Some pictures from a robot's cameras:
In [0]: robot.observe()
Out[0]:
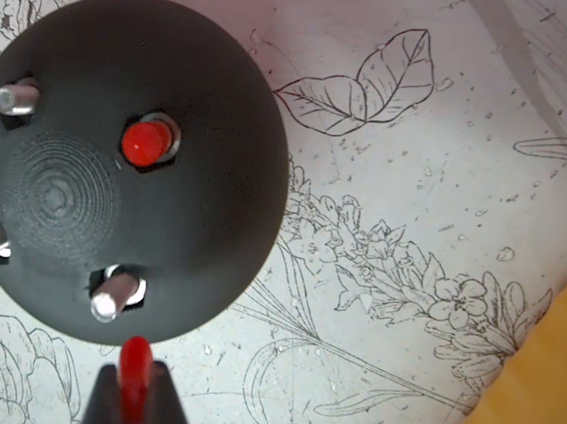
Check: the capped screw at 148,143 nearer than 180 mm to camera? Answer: yep
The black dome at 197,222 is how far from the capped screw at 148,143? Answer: The capped screw at 148,143 and the black dome at 197,222 are 27 mm apart.
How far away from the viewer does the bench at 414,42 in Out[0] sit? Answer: The bench at 414,42 in Out[0] is at a depth of 222 mm.
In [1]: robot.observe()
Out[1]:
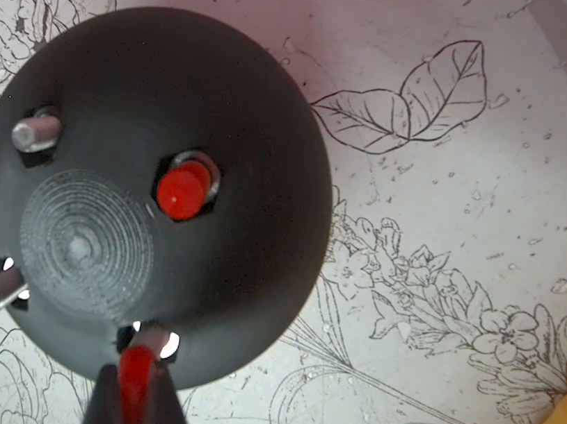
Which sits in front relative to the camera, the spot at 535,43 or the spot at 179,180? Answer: In this photo, of the spot at 535,43 and the spot at 179,180, the one closer to the camera is the spot at 179,180.
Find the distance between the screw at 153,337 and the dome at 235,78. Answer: Going straight from the screw at 153,337 to the dome at 235,78 covers 64 mm.
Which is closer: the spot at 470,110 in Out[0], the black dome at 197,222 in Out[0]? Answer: Checking the spot at 470,110 in Out[0] against the black dome at 197,222 in Out[0], the one with less depth is the black dome at 197,222 in Out[0].
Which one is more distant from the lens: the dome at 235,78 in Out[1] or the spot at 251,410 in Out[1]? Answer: Checking the dome at 235,78 in Out[1] against the spot at 251,410 in Out[1], the farther from the camera turns out to be the spot at 251,410 in Out[1].
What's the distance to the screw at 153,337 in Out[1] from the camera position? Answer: The screw at 153,337 in Out[1] lies at roughly 112 mm from the camera.
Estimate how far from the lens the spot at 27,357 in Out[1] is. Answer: The spot at 27,357 in Out[1] is at a depth of 248 mm.
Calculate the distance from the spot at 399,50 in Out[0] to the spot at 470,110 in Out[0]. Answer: As the crow flies, the spot at 399,50 in Out[0] to the spot at 470,110 in Out[0] is 36 mm.
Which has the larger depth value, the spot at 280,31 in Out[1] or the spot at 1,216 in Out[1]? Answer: Given the spot at 280,31 in Out[1] and the spot at 1,216 in Out[1], the farther one from the lens is the spot at 280,31 in Out[1].
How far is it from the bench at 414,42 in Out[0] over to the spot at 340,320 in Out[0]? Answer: The segment joining the bench at 414,42 in Out[0] and the spot at 340,320 in Out[0] has a length of 121 mm.
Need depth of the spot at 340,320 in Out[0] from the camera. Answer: The photo places the spot at 340,320 in Out[0] at a depth of 248 mm.
